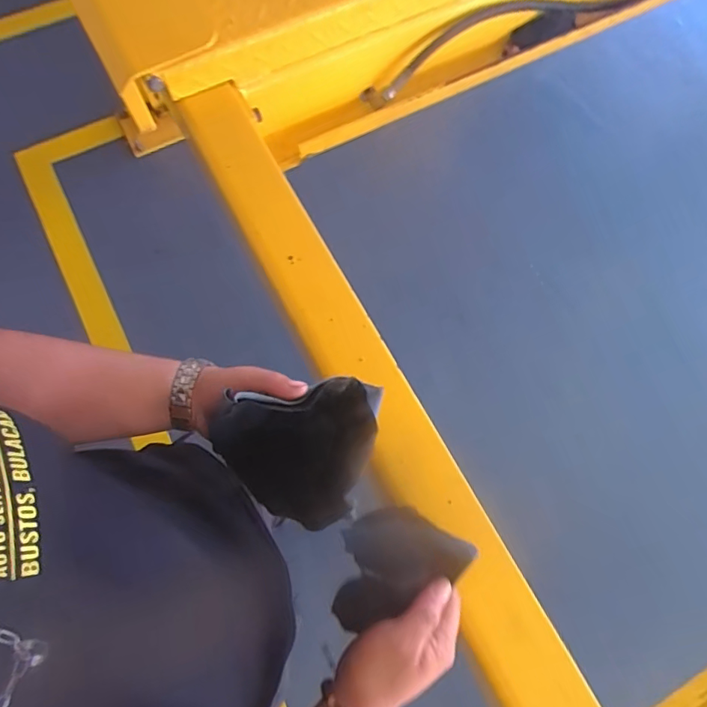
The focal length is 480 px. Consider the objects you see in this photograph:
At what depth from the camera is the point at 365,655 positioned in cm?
37.8

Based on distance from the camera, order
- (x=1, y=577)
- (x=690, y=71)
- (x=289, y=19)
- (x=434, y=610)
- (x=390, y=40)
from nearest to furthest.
(x=1, y=577) → (x=434, y=610) → (x=289, y=19) → (x=390, y=40) → (x=690, y=71)

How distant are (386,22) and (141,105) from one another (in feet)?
5.070

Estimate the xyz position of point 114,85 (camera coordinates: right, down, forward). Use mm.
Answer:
(-938, -1053, 1886)

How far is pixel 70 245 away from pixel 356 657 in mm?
2165

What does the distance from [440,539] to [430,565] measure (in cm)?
2.2

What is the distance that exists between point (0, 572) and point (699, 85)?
2431 millimetres

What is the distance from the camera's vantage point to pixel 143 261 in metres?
2.050

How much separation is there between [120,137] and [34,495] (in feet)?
6.214

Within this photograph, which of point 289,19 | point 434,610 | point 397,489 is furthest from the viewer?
point 289,19

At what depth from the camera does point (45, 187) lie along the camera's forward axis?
1913 millimetres

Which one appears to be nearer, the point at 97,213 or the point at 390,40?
the point at 390,40

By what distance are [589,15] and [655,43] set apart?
125.0cm

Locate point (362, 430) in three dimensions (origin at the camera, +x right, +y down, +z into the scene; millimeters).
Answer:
(8, 65, 409)

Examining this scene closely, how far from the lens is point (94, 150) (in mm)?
1770

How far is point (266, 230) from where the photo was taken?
0.591 meters

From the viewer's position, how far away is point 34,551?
0.229 meters

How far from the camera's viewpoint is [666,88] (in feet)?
5.910

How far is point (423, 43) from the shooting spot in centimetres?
74.6

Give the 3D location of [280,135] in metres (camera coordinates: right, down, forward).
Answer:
(-0.117, -0.351, 0.773)

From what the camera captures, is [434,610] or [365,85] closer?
[434,610]

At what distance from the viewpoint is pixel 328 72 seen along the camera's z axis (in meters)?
0.717

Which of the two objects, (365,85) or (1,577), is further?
(365,85)
